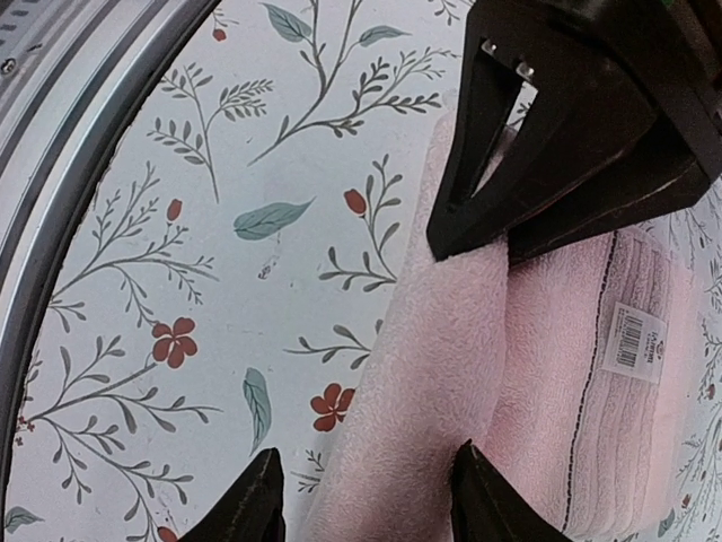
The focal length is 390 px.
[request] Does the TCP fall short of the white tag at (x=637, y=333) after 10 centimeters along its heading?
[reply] no
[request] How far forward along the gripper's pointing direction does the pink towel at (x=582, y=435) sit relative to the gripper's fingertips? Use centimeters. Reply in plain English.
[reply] The approach-axis offset between the TCP and the pink towel at (x=582, y=435) is 3.0 centimeters.
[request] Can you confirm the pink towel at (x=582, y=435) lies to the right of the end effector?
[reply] yes
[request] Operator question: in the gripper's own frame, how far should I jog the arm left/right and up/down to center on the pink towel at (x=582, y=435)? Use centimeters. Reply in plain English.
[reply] The in-plane displacement from the gripper axis to the pink towel at (x=582, y=435) amounts to 9.3 centimeters to the right and 3.5 centimeters down.
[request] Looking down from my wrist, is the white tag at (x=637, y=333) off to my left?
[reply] no
